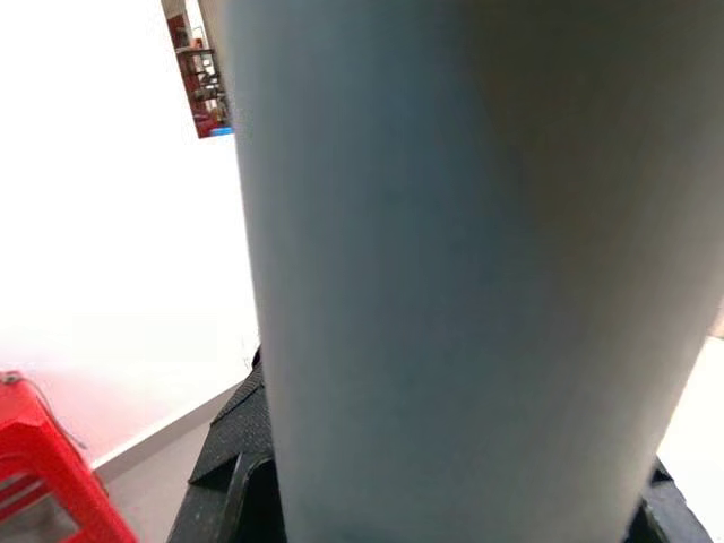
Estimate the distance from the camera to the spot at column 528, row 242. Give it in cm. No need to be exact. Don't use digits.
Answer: four centimetres
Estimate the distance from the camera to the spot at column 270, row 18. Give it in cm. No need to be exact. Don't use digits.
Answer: four centimetres
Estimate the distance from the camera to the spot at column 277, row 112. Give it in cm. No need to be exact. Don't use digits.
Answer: four centimetres
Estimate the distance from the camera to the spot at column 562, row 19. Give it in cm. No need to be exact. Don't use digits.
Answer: four centimetres
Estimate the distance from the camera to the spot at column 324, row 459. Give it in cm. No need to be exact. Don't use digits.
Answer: six centimetres
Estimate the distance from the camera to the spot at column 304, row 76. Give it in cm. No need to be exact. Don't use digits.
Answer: four centimetres
